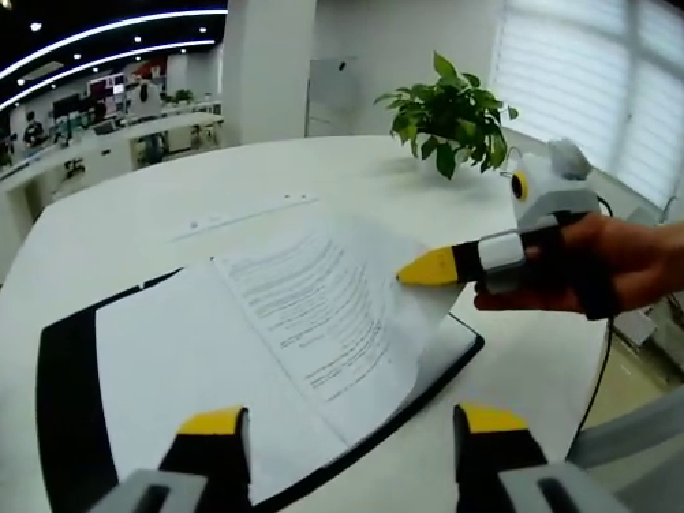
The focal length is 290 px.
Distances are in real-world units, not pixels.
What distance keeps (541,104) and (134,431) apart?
104.54 inches

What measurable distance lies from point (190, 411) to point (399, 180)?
0.707 m

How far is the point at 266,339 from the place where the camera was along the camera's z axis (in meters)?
0.266

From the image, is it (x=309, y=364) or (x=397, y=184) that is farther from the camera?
(x=397, y=184)

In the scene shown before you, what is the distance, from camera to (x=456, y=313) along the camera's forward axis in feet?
1.079

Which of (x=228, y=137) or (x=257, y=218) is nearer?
(x=257, y=218)

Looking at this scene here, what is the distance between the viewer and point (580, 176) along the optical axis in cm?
16.9

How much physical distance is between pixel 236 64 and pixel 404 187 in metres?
2.529

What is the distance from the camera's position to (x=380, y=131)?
2.901 meters

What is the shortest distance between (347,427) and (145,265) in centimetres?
36.1

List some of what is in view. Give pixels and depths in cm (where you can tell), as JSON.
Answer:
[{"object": "folder", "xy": [62, 388]}, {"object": "page", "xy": [321, 306], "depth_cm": 31.0}, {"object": "potted plant", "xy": [451, 122], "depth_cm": 68.5}]

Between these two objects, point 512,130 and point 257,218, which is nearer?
point 257,218

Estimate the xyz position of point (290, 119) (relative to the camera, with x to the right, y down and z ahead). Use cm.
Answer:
(-55.7, -147.0, 279.7)

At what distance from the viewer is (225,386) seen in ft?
0.714

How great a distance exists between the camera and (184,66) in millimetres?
5033

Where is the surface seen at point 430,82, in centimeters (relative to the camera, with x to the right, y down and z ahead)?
(81.0, -166.0, 226.6)

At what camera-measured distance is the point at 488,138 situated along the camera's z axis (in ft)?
2.445

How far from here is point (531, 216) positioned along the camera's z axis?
0.680ft
